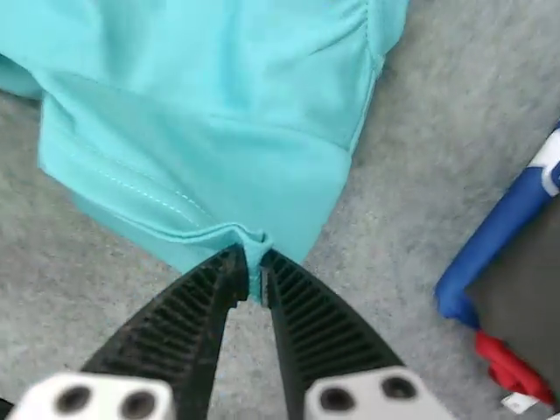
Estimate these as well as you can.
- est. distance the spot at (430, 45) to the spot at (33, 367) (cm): 31
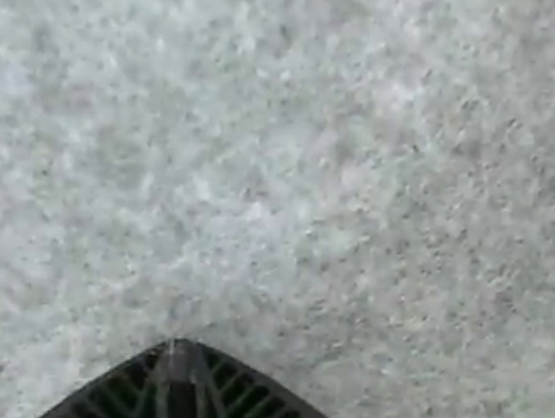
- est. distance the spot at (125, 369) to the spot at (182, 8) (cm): 5
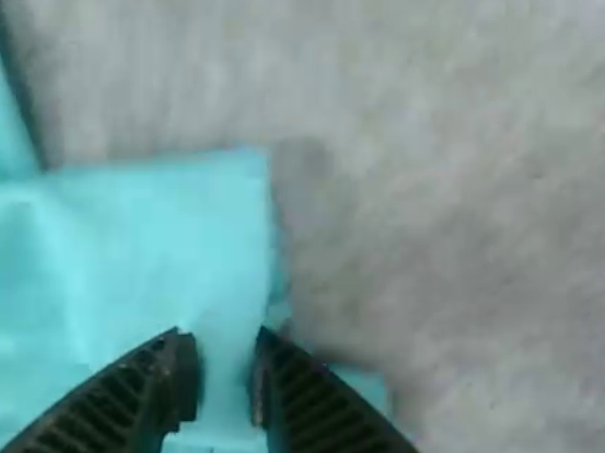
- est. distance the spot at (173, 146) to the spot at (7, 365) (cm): 7
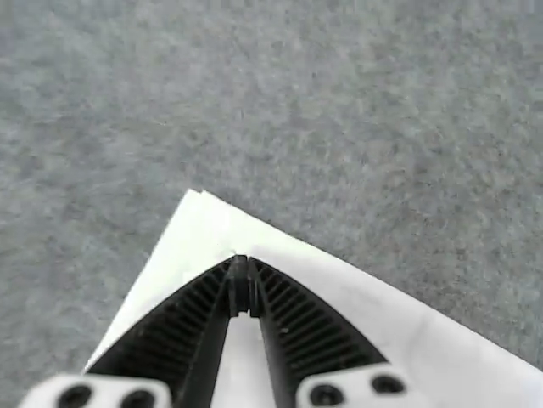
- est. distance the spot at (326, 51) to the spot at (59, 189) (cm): 12
